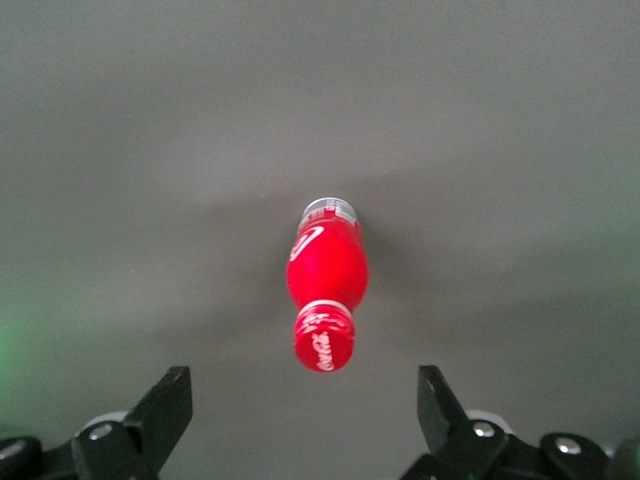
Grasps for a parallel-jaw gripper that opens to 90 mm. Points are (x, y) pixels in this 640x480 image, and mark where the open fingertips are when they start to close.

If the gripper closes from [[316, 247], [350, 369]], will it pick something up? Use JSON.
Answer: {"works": true}

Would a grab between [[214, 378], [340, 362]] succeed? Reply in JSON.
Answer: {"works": false, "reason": "slips"}

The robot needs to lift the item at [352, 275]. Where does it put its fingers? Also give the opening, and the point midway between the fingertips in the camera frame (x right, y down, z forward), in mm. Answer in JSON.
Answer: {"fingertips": [[275, 301], [372, 299]], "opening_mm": 50, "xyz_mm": [0, 31, 199]}

